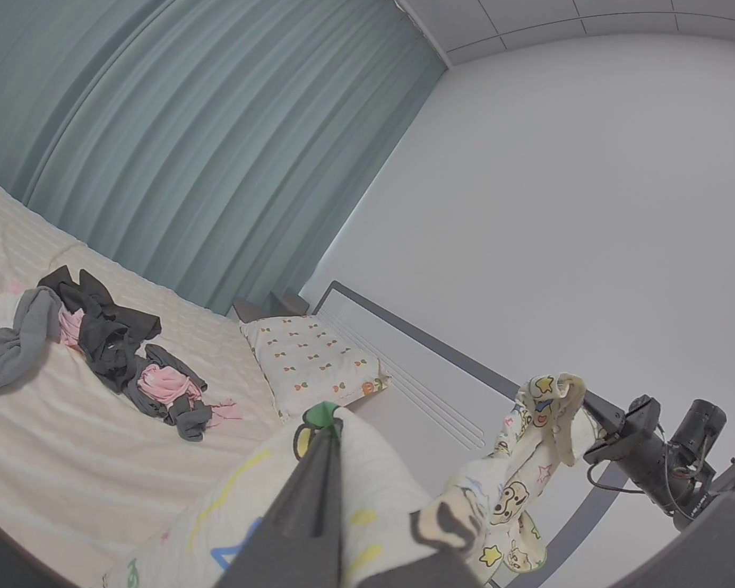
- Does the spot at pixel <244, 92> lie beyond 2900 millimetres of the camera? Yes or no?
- no
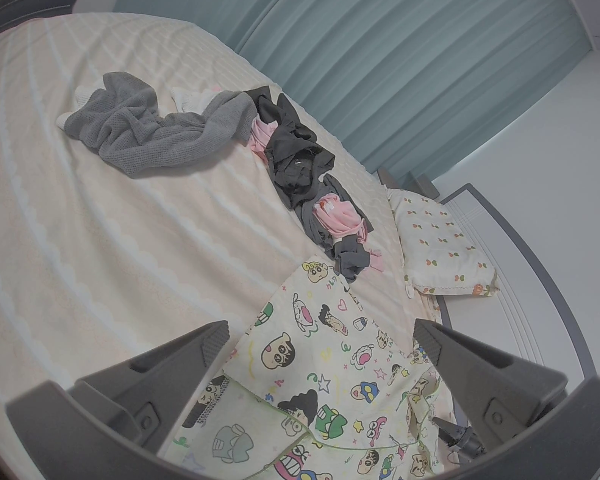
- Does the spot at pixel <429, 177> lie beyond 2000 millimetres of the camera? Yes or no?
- no
